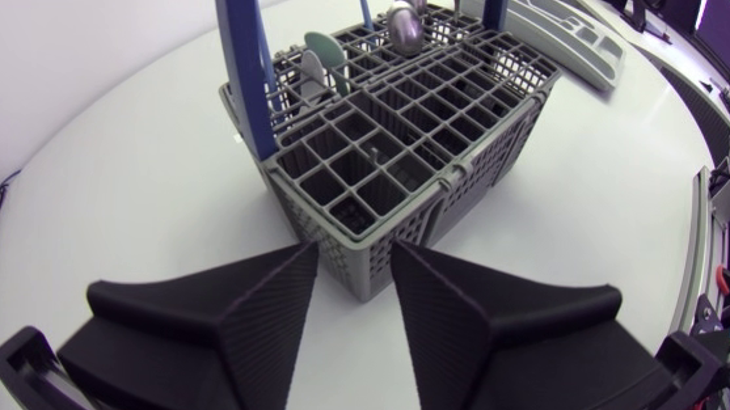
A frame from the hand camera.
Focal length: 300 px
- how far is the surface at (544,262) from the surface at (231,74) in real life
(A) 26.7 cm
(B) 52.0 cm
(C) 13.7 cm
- (A)
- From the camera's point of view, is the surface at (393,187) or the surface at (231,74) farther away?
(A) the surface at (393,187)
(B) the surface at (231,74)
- (A)
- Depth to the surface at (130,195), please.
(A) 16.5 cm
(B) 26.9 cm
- (B)
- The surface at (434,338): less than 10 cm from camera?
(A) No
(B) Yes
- (B)
